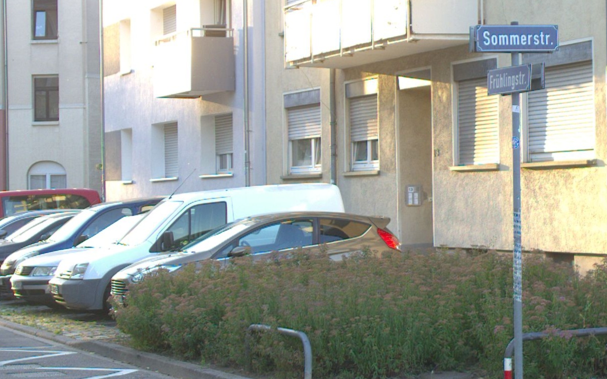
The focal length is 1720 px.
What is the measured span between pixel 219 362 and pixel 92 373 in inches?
49.1

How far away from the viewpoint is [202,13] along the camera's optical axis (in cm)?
3910

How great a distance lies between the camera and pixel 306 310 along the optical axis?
15.2m

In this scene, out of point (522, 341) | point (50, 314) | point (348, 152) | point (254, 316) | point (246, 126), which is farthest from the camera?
point (246, 126)

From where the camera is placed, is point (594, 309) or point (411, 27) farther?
point (411, 27)

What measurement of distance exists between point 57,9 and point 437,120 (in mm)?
53303

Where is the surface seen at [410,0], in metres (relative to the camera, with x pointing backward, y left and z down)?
(-25.81, -1.61, -2.82)

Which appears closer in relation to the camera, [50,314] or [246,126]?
[50,314]

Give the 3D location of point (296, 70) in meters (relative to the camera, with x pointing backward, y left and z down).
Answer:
(-33.74, 0.12, -2.32)

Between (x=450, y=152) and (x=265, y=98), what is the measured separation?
842 cm

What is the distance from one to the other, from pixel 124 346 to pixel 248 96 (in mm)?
17559

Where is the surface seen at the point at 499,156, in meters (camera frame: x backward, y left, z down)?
(-25.82, -2.95, -0.50)

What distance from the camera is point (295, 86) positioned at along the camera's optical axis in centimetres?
3373

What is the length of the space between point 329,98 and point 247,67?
4.04 metres

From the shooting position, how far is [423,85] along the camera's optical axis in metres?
28.5

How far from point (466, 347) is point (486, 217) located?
10.7 m

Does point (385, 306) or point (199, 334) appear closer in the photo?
point (385, 306)

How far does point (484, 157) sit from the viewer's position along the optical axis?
86.4ft

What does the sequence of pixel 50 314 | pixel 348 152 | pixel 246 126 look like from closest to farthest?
pixel 50 314, pixel 348 152, pixel 246 126

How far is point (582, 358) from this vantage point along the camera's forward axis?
14.0 m

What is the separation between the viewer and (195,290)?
1937 cm

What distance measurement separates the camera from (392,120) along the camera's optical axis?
29547mm

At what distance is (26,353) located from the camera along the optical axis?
18.7 m
